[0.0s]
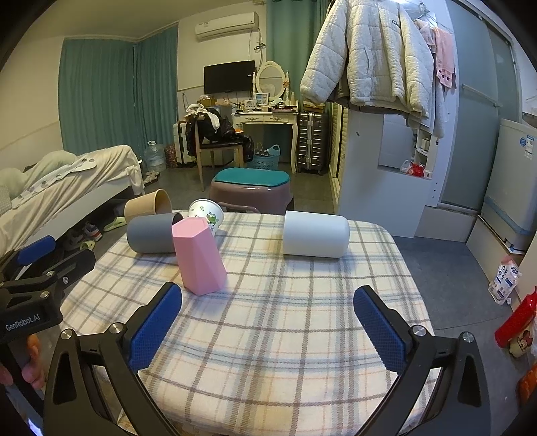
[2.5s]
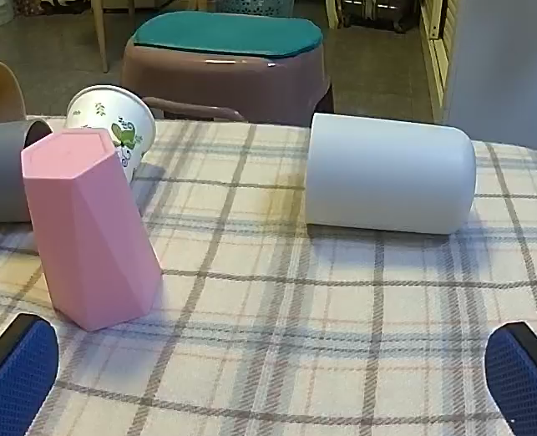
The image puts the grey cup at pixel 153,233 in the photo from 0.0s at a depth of 31.3 centimeters.
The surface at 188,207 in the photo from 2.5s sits 36.1 centimeters from the camera.
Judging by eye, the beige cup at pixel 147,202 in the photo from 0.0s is 37.1 centimeters from the camera.
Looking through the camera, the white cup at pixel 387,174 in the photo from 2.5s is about 29.7 centimeters away.
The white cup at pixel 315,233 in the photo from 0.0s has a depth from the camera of 30.6 centimeters.
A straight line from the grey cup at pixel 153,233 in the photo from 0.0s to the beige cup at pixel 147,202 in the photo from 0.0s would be 9.8 centimeters long.
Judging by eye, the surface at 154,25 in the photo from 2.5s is 83.1 centimeters from the camera.
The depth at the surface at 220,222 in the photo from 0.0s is 38.6 centimeters.
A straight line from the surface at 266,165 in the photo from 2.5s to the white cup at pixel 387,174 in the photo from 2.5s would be 12.7 centimeters long.
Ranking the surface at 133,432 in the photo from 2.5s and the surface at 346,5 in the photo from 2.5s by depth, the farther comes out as the surface at 346,5 in the photo from 2.5s.
